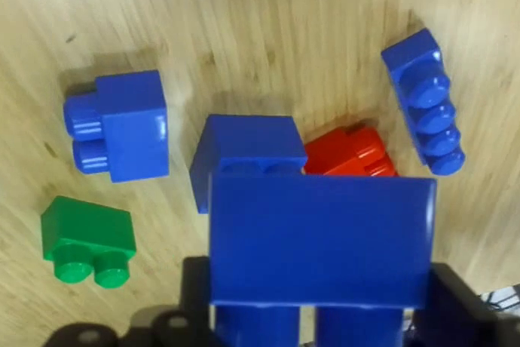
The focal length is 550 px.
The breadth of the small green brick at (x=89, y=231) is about 6.8 cm.
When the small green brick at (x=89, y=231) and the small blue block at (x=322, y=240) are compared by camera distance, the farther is the small green brick.
